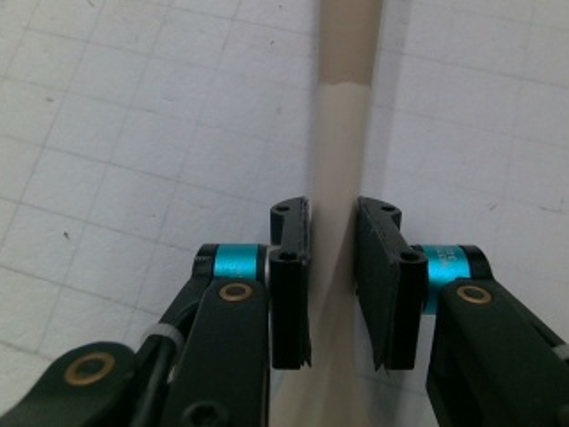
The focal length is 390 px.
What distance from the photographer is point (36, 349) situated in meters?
0.11

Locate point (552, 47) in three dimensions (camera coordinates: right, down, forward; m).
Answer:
(0.086, -0.053, 0.121)

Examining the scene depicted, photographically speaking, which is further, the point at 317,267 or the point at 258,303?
the point at 317,267

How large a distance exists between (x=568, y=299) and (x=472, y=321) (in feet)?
0.21

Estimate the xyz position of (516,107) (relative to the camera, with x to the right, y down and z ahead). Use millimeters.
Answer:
(72, -33, 117)

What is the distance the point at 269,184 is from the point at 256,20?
0.192 feet

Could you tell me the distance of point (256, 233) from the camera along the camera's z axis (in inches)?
4.53

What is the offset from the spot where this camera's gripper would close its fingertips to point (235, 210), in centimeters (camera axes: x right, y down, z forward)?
(-2.8, -0.8, 0.4)

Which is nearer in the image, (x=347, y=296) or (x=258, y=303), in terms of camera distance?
(x=258, y=303)

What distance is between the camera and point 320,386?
91 mm

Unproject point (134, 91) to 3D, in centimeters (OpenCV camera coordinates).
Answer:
(-5.0, -4.0, 12.9)

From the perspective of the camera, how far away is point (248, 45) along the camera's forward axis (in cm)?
12.9

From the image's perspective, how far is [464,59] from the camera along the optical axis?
122 millimetres

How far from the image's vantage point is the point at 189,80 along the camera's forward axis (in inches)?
5.06

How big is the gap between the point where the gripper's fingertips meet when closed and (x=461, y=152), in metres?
0.05

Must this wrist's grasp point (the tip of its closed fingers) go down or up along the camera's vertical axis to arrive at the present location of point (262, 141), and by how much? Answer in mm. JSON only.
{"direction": "up", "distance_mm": 30}

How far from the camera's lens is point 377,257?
0.08 metres

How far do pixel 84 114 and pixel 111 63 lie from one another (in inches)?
0.79

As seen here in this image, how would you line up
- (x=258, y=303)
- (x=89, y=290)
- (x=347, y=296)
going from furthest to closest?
(x=89, y=290), (x=347, y=296), (x=258, y=303)

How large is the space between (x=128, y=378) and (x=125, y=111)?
3.84 inches

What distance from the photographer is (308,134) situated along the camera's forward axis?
0.12 metres

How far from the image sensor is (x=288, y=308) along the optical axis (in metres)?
0.07

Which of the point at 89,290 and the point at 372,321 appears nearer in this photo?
the point at 372,321

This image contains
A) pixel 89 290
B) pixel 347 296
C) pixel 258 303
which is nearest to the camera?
pixel 258 303

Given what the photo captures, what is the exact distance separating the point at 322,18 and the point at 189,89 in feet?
0.16

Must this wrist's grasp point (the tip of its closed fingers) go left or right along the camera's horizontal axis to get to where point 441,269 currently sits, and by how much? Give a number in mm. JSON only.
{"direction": "right", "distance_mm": 18}

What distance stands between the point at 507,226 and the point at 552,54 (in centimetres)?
6.0
